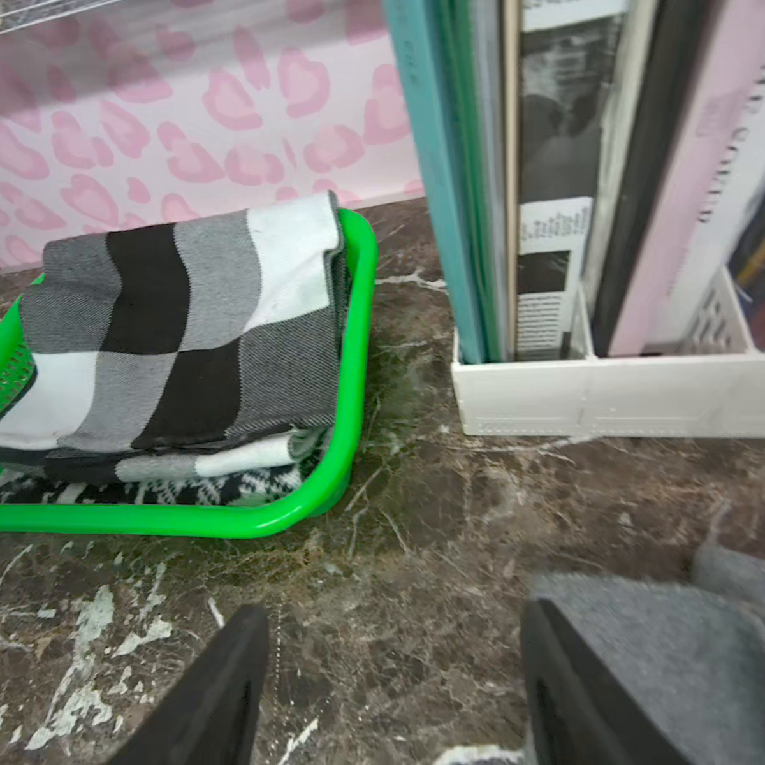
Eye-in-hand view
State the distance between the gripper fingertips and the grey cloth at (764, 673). roughly 22.1 cm
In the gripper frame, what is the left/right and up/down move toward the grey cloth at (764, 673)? right: 17.7 cm; down: 11.7 cm
